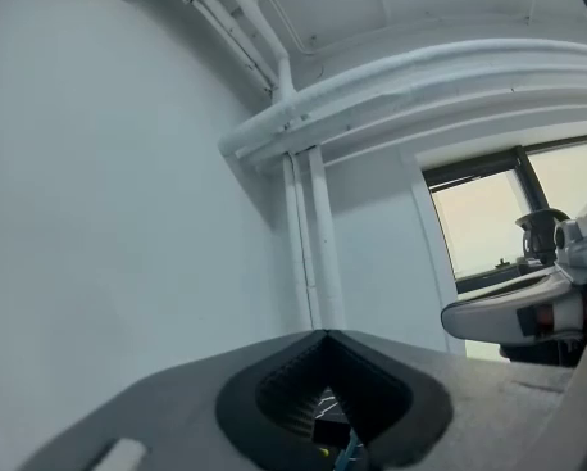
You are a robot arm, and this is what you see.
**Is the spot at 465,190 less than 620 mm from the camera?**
No

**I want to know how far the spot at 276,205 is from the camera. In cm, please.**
147.6 cm

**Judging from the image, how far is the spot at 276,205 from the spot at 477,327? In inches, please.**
56.7 in

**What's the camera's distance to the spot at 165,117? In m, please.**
0.809 m

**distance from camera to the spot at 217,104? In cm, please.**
116.6 cm

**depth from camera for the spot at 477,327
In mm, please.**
91 mm

